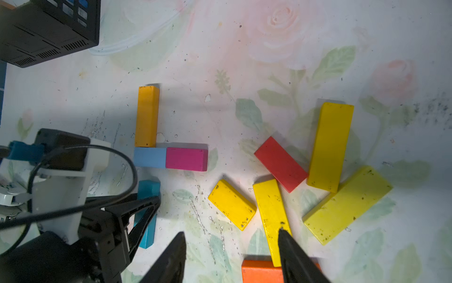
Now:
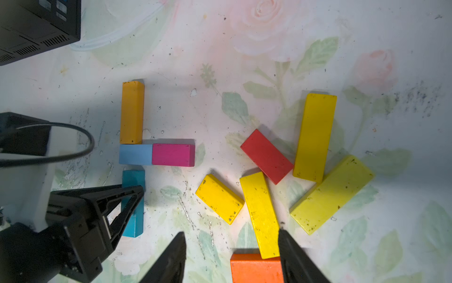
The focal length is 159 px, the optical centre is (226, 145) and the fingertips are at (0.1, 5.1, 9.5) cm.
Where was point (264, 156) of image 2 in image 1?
[278, 163]
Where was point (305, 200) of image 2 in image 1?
[320, 209]
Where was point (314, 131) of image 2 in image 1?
[330, 140]
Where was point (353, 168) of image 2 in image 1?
[370, 179]
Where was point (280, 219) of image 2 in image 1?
[293, 227]
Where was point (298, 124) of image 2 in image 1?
[313, 133]
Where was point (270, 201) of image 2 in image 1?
[283, 208]
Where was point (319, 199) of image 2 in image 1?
[333, 209]
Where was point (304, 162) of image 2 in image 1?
[319, 171]
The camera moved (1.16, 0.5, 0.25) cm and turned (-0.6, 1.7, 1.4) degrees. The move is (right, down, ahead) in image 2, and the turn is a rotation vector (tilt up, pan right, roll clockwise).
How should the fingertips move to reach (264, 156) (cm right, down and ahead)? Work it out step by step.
In image 1: (278, 163)
Lens distortion: small
Corrected for the turn = (278, 163) rotated by (0.6, -1.7, -1.4) degrees = (273, 160)
Shift in x = 273 − 264 = 9 px, too small to triangulate
Depth by eye ≈ 18.9 cm
Right of the camera = (x − centre x) × depth ÷ focal length = (264 − 226) × 18.9 ÷ 159 = 4.5 cm
Down from the camera = (y − centre y) × depth ÷ focal length = (156 − 145) × 18.9 ÷ 159 = 1.3 cm
Offset = (right, down, depth) − fingertips = (4.5, 1.3, 18.9) − (0.1, 5.1, 9.5) = (4.4, -3.8, 9.4) cm
Between the fingers? no
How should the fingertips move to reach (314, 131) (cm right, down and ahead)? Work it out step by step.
In image 1: (330, 140)
Lens distortion: small
Corrected for the turn = (330, 140) rotated by (0.6, -1.7, -1.4) degrees = (323, 136)
Shift in x = 323 − 314 = 9 px, too small to triangulate
Depth by eye ≈ 17.5 cm
Right of the camera = (x − centre x) × depth ÷ focal length = (314 − 226) × 17.5 ÷ 159 = 9.7 cm
Down from the camera = (y − centre y) × depth ÷ focal length = (131 − 145) × 17.5 ÷ 159 = -1.5 cm
Offset = (right, down, depth) − fingertips = (9.7, -1.5, 17.5) − (0.1, 5.1, 9.5) = (9.6, -6.6, 8.0) cm
Between the fingers? no
